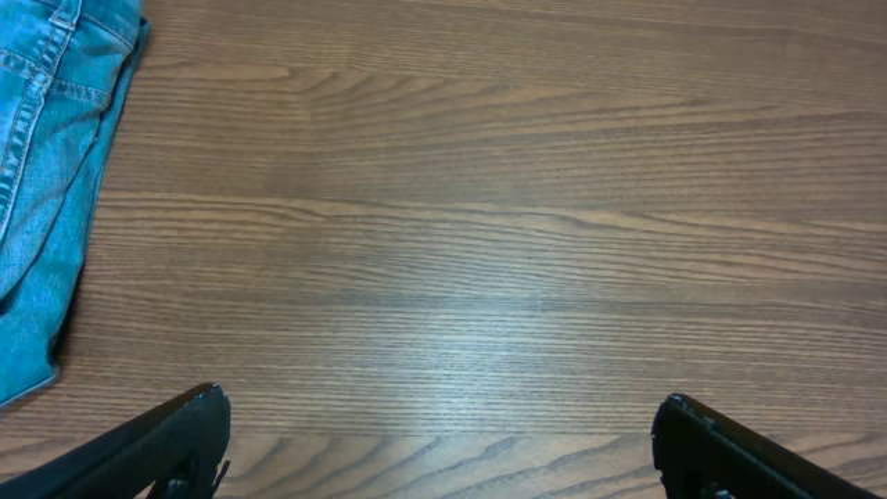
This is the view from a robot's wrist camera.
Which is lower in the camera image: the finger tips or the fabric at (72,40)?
The finger tips

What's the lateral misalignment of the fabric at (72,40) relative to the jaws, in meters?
Left: 0.248 m

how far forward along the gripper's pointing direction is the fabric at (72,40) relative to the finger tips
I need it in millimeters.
Roughly 257 mm

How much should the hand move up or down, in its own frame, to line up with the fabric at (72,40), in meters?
Up: 0.067 m

